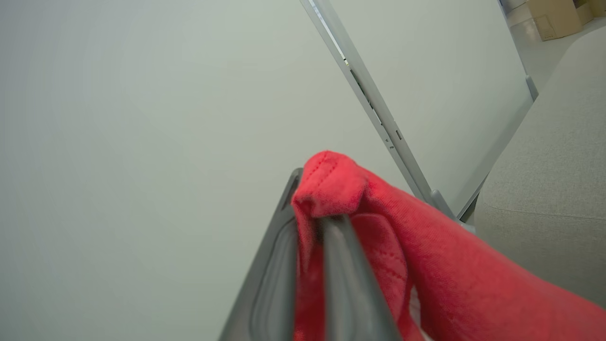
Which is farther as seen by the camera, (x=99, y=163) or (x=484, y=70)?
(x=484, y=70)

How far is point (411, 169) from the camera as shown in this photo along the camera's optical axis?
0.763 meters

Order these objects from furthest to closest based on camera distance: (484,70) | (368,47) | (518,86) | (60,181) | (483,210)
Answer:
1. (518,86)
2. (484,70)
3. (368,47)
4. (483,210)
5. (60,181)

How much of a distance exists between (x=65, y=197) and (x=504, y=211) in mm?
857

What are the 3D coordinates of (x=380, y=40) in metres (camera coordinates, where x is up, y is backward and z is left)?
(0.388, -0.724, -0.245)

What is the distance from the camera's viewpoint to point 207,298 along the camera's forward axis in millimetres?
492

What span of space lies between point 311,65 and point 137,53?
1.305 ft

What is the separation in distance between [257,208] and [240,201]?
4.3cm

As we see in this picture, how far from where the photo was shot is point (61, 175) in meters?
0.393

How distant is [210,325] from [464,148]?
1000mm

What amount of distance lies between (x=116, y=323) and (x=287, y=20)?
0.778m

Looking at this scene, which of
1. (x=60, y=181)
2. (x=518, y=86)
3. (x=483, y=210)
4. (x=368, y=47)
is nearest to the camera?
(x=60, y=181)

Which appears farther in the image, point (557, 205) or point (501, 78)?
point (501, 78)

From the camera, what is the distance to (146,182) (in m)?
0.452

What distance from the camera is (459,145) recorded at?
865 mm

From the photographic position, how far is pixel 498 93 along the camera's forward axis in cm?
98.6

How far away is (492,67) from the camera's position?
97.0cm

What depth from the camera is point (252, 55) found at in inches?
21.80

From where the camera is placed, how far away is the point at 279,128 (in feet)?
1.890

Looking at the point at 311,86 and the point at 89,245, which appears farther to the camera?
the point at 311,86

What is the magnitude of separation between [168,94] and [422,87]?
30.40 inches

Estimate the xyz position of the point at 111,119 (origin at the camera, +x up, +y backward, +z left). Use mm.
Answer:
(83, -430, 370)

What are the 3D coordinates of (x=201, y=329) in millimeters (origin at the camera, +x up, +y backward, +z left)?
(-362, -483, 221)
